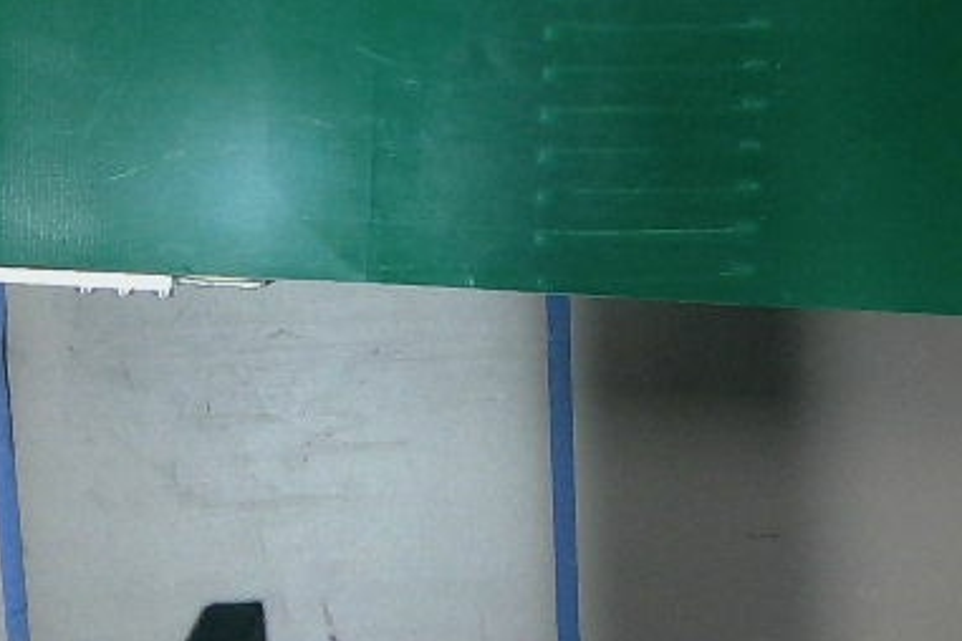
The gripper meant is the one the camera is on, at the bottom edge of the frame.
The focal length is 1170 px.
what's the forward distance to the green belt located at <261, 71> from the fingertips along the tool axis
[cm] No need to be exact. 27 centimetres
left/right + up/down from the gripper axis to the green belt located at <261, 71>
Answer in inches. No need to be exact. 4 inches to the left, 3 inches up
